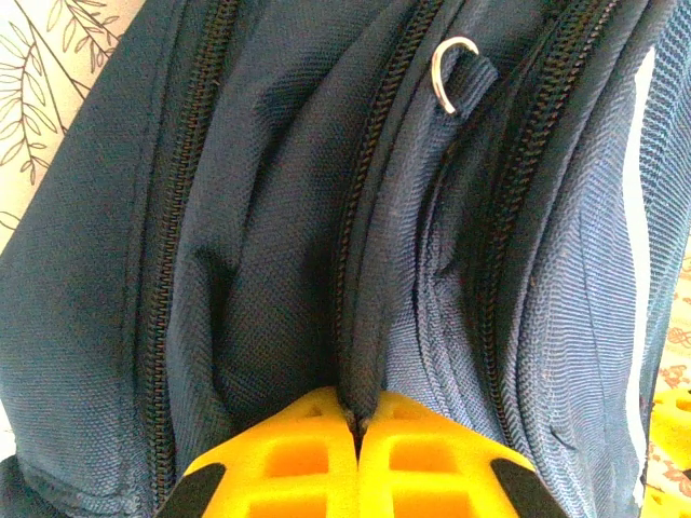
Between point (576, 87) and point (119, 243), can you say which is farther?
point (119, 243)

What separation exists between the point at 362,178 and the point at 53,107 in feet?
0.318

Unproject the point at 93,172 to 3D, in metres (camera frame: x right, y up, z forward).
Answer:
(-0.067, 0.023, 0.109)

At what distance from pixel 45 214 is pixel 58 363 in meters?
0.040

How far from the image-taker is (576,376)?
0.111m

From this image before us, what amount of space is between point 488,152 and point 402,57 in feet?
0.088

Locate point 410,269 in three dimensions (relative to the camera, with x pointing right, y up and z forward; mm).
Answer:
(14, -2, 93)

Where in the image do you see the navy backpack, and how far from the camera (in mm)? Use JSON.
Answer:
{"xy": [270, 270], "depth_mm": 94}

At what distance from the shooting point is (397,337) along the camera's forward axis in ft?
0.318

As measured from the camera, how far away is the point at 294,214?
9.3 cm

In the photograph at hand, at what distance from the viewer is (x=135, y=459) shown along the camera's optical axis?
112 mm

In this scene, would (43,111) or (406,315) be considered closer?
(406,315)

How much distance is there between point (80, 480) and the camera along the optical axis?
0.117 meters

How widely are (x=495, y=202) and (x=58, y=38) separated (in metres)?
0.126

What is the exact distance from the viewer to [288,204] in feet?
0.306

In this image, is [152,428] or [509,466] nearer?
[509,466]

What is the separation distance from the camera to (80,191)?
0.109 metres

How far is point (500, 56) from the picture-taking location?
8.7 centimetres
